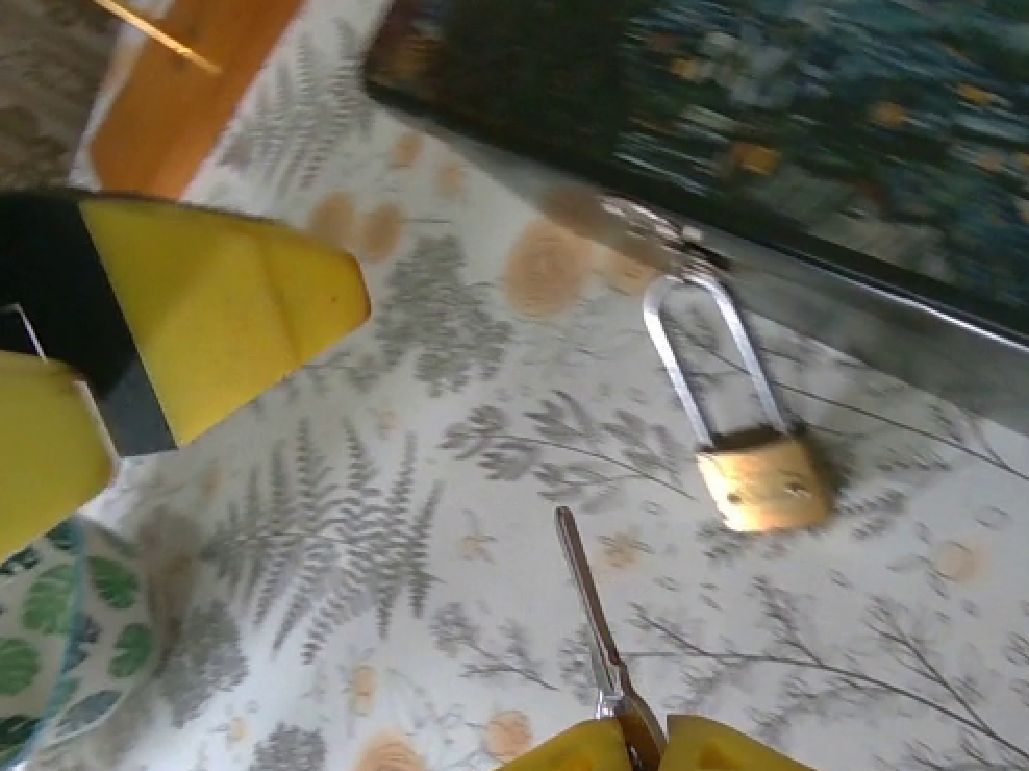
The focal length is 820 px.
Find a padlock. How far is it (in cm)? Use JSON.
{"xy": [761, 471], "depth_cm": 20.3}
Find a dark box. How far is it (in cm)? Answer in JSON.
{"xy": [996, 176], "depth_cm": 12.1}
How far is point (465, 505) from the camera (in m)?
0.29
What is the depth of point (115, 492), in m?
0.44
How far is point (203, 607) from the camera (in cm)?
36.9
